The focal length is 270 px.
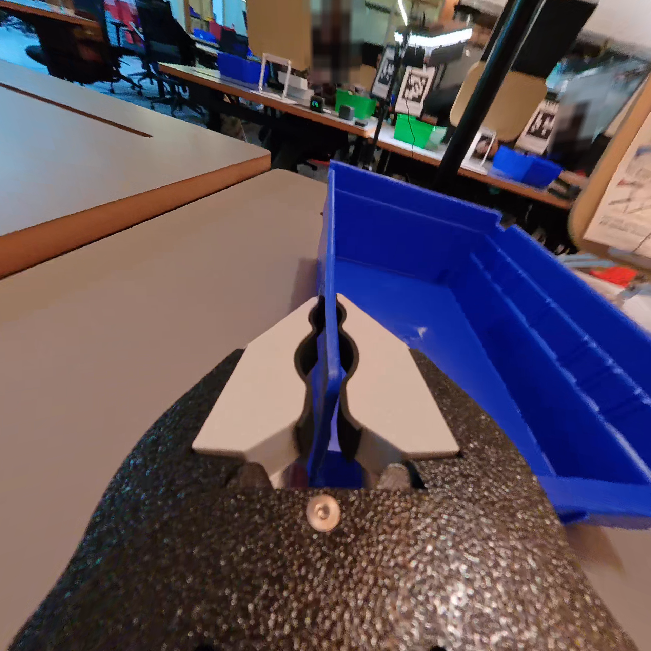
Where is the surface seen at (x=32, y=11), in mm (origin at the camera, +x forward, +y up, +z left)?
(1752, 2017, 1882)

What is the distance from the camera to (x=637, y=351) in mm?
174

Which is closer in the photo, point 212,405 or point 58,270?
point 212,405

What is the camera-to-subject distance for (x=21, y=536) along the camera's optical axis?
118 millimetres

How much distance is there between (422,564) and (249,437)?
4.3 cm

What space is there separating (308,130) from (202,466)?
190.2 centimetres

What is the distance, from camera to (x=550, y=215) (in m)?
1.423

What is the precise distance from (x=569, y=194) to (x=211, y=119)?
2221 mm

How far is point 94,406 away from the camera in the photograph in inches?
6.40

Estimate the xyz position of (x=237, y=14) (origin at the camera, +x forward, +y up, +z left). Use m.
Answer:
(4.860, 5.529, 1.572)

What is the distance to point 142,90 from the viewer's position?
408.3cm

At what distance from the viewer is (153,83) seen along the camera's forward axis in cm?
438.1

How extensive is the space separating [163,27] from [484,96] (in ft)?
13.734

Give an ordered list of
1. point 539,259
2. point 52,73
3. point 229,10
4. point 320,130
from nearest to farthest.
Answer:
point 539,259, point 320,130, point 52,73, point 229,10

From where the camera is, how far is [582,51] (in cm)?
476.2

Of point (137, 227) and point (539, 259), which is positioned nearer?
point (539, 259)

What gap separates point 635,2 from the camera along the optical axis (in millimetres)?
4285

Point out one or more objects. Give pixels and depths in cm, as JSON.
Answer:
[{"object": "grey table", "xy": [158, 334], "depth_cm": 21.0}]
